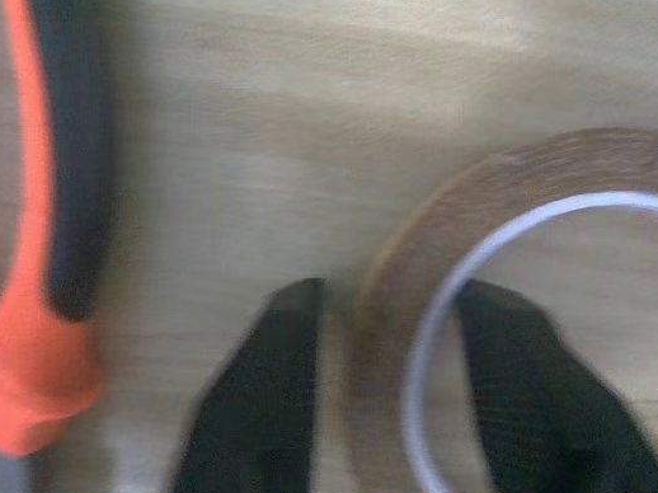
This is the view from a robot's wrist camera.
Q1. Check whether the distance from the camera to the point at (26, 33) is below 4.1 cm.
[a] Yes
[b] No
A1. b

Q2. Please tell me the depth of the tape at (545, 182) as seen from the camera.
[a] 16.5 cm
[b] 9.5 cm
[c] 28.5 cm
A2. b

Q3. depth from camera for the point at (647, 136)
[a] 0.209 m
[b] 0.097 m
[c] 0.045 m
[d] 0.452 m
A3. b

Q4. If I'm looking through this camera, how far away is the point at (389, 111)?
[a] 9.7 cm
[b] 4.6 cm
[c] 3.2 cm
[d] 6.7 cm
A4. a

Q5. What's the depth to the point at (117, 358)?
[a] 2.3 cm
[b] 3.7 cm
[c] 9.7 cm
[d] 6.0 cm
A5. c

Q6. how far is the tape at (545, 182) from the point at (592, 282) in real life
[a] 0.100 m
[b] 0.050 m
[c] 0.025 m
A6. c

